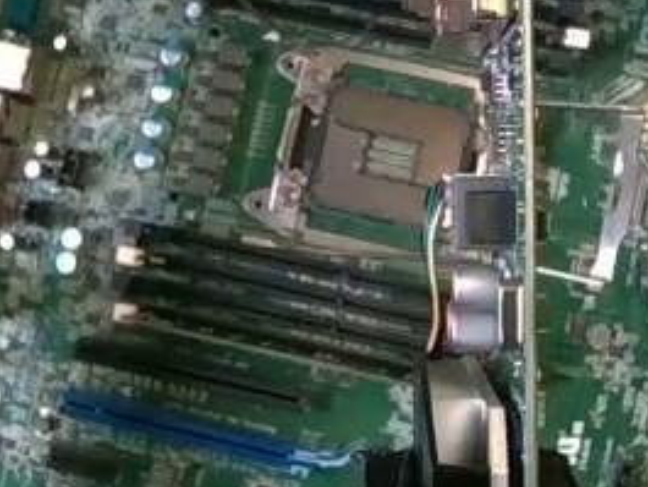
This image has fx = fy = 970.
Between the board at (x=221, y=231) and the socket at (x=377, y=145), the distance is 6.9 cm.
In this image, the depth of the socket at (x=377, y=145) is roughly 36.9 cm.
The spot at (x=106, y=189) appears at a camera distance of 38.3 cm.
